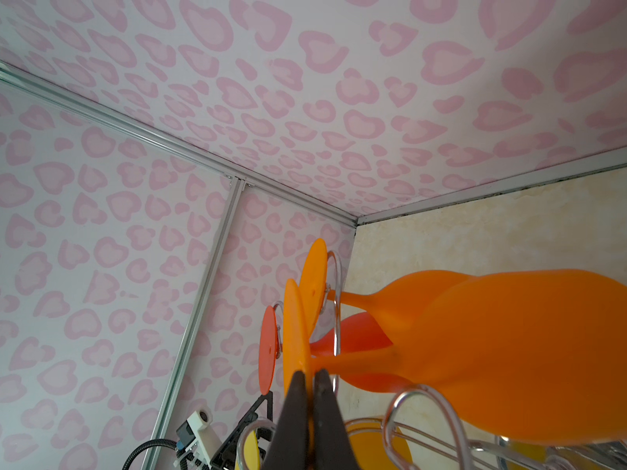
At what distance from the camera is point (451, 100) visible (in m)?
0.356

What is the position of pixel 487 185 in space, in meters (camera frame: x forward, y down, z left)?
(0.493, -0.085, -0.320)

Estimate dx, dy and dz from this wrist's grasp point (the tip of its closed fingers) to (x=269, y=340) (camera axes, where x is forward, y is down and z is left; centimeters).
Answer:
(15.7, 4.4, 3.9)

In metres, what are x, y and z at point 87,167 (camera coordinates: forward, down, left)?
(0.634, -0.156, 0.555)

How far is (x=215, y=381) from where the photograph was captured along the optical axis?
722 millimetres

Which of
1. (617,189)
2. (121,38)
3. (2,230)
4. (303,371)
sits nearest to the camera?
(303,371)

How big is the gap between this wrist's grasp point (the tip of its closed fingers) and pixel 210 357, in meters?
0.737

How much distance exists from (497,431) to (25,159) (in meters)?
0.915

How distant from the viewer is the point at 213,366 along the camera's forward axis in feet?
2.369

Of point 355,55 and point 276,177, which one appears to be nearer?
point 355,55

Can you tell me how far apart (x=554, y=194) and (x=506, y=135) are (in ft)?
0.339

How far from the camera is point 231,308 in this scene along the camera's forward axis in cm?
75.0

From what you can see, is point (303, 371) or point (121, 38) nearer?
point (303, 371)

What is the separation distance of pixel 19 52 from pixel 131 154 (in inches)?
9.75

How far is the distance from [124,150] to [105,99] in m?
0.112

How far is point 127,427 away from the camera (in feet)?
2.084

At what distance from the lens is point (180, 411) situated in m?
0.684

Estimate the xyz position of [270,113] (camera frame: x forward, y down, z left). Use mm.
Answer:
(497, -215, 82)

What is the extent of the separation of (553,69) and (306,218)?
64.9 cm

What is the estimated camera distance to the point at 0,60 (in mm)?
562

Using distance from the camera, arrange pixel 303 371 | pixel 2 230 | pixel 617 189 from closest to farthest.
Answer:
pixel 303 371
pixel 617 189
pixel 2 230

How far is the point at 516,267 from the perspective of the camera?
39.6 cm

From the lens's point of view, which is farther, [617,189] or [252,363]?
[252,363]

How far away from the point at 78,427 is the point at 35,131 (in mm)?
654

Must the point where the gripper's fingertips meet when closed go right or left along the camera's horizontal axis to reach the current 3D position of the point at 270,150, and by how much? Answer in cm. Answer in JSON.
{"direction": "left", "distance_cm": 10.0}

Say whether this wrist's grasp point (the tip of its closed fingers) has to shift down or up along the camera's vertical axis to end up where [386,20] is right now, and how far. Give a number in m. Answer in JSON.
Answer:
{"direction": "up", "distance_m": 0.267}

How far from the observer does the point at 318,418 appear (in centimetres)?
7.1
